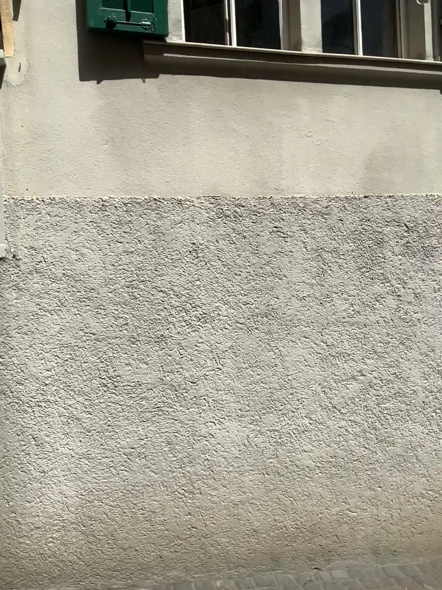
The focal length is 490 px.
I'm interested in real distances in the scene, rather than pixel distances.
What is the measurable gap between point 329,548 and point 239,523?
564mm

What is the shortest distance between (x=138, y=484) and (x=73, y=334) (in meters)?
0.82

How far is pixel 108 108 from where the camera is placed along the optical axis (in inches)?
93.3

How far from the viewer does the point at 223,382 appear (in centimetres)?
256

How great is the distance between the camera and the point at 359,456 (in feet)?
9.11

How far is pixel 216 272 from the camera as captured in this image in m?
2.53

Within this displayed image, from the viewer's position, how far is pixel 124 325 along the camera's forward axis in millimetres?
2420

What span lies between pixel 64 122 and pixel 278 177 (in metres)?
1.10

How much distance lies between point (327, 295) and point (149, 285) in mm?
972

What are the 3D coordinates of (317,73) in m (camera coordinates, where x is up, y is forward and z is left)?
(1.17, 2.63, -0.51)

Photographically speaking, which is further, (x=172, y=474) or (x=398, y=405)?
(x=398, y=405)

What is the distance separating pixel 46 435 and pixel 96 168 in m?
1.30

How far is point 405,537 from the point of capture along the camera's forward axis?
287 cm

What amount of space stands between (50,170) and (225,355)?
1.24 m

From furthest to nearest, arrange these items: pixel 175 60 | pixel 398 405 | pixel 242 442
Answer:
pixel 398 405, pixel 242 442, pixel 175 60

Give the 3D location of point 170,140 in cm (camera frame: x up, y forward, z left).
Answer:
(76, 246, 26)

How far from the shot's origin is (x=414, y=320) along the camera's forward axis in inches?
112

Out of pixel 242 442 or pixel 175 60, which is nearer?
pixel 175 60

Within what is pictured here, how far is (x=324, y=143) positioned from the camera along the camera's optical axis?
8.77 feet

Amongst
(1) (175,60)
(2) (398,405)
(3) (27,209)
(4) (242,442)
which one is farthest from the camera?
(2) (398,405)

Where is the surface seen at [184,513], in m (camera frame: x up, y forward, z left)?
(-1.13, 2.52, 0.19)

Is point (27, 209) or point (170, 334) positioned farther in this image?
point (170, 334)

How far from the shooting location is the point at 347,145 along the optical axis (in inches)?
107
